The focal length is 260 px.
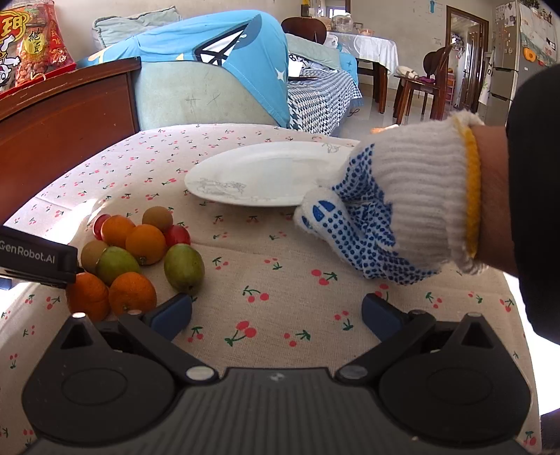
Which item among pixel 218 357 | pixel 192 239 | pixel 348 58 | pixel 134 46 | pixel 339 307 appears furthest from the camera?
pixel 348 58

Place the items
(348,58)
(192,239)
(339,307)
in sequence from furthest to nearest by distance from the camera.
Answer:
(348,58) > (192,239) > (339,307)

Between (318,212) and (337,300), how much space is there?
0.056 meters

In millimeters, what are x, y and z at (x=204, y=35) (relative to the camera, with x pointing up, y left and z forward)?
(349, 126, 343)

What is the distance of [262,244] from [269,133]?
0.909 feet

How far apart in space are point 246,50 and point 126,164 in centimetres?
26.5

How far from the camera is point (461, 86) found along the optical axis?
337.8 centimetres

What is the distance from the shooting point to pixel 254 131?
1.387 feet

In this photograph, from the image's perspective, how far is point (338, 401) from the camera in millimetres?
46

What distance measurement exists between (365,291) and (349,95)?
67.79 inches

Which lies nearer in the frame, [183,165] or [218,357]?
[218,357]

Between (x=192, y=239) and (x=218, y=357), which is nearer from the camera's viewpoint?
(x=218, y=357)

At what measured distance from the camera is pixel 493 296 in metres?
0.147

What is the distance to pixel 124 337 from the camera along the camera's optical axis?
0.236 feet

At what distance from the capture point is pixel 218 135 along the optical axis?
423mm

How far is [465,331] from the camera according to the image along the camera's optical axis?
6.3 centimetres

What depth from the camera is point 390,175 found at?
4.36 inches

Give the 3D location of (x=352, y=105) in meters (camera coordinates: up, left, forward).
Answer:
(0.970, -0.574, 1.725)

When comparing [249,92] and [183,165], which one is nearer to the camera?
[183,165]

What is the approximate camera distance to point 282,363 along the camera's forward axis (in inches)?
4.96

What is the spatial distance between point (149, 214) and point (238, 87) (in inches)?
12.23

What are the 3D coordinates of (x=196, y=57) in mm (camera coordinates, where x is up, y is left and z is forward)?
(316, 141, 370)

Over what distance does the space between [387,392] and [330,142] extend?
394 mm
